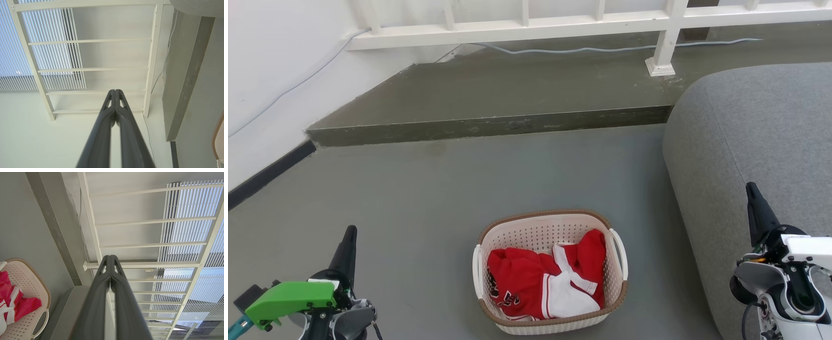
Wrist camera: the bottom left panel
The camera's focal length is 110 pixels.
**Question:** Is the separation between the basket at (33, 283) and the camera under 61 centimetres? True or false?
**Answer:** True.

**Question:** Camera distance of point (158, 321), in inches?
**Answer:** Approximately 60.6 inches.

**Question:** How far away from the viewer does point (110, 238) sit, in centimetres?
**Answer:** Approximately 114.5 centimetres.

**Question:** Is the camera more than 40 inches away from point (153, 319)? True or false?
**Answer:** True.

